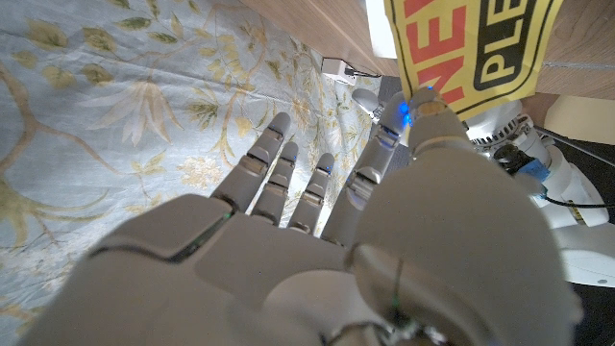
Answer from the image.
(1) Depth order question: does the surface at column 219, row 57 come after the surface at column 515, row 106 going away from the camera?
Solution: yes
(2) the depth at the surface at column 520, row 160? Give it in cm. Number only.
Solution: 19.9
(3) Tell me the distance from the camera to the surface at column 57, row 75. Give it in cm. Number only.
Solution: 28.2
(4) Give me the direct distance from the surface at column 219, row 57 to the surface at column 328, row 43. Give it in cm. Number only.
Solution: 30.6
(5) Give an estimate of the distance between the surface at column 515, row 106 and the surface at column 520, row 160. Give it in cm. Number only.
Solution: 5.4
